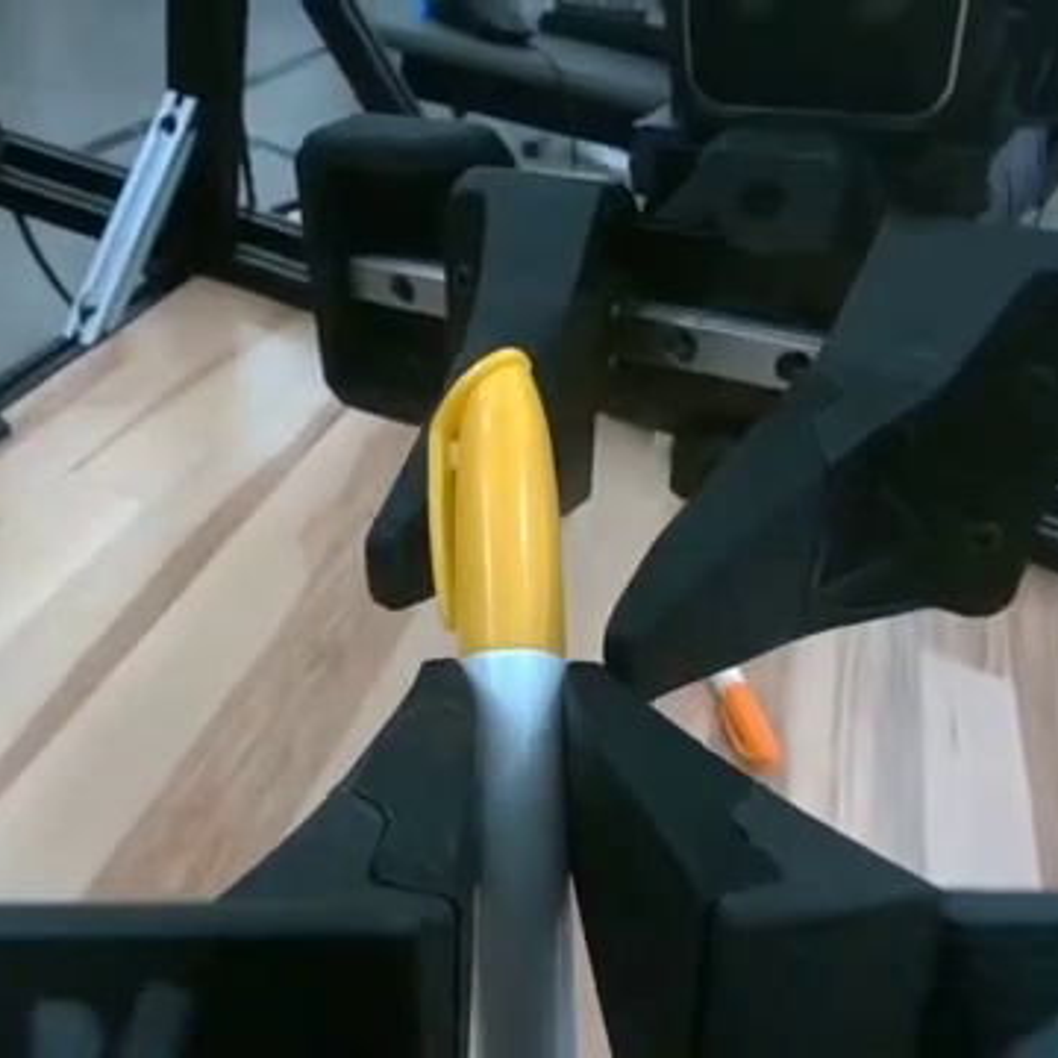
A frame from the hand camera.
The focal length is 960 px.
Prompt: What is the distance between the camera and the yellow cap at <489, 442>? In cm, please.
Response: 11.4

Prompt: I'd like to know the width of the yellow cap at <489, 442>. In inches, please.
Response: 0.6

